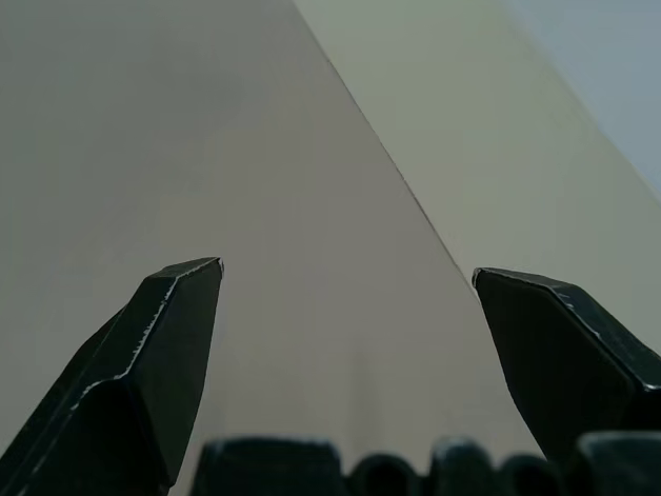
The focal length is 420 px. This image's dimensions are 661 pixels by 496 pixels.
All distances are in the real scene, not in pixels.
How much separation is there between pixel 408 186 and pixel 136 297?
0.929ft

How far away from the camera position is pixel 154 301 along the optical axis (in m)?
0.068

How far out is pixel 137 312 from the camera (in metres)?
0.066

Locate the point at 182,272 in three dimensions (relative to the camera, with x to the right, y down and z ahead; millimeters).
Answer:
(-29, 5, 80)

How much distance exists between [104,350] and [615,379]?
7.4cm

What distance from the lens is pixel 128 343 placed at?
0.060 metres

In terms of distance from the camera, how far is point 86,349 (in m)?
0.062

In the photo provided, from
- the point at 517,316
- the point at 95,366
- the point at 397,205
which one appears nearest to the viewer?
the point at 95,366

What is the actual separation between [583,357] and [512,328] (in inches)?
0.80

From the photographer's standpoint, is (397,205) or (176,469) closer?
(176,469)

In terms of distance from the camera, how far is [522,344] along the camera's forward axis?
8.1 centimetres

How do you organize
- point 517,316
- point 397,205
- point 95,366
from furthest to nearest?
point 397,205 > point 517,316 > point 95,366

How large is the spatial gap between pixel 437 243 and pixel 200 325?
0.842 ft

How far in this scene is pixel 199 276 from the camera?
85mm

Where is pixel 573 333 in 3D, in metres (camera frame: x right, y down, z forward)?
(0.039, 0.014, 0.067)

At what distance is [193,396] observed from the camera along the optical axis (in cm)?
7.7

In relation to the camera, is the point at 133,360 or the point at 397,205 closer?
the point at 133,360

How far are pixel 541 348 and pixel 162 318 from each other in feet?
0.216

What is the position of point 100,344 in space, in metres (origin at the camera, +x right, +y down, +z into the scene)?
(-0.034, 0.015, 0.061)

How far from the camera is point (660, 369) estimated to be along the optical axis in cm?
5.9

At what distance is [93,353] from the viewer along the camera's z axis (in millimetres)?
60
